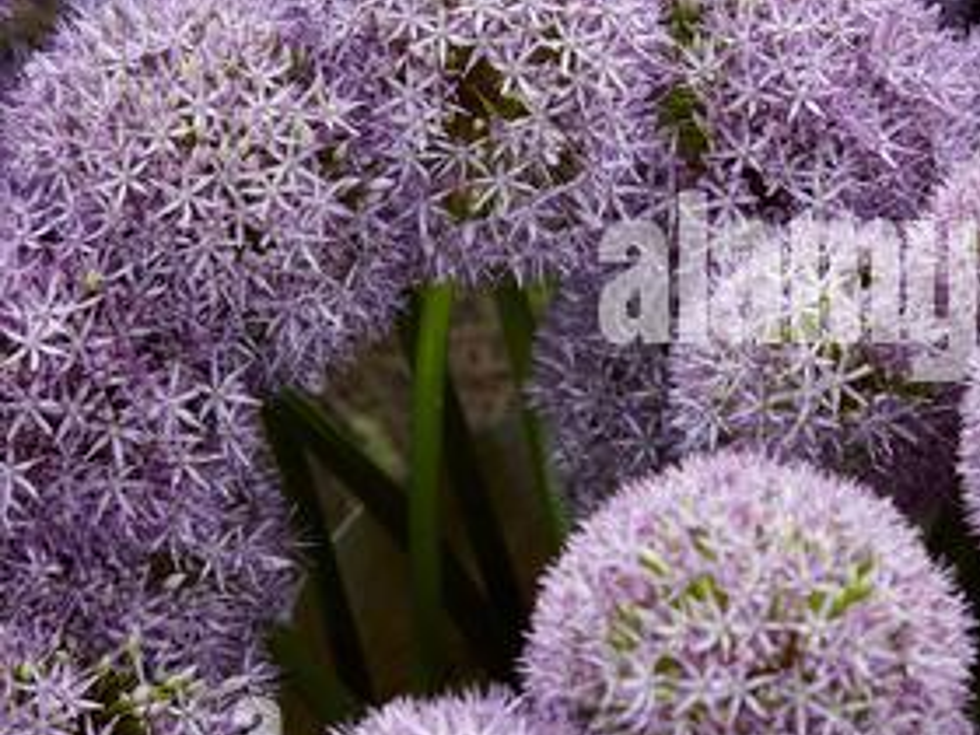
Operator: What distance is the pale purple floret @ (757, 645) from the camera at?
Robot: roughly 100.4 cm
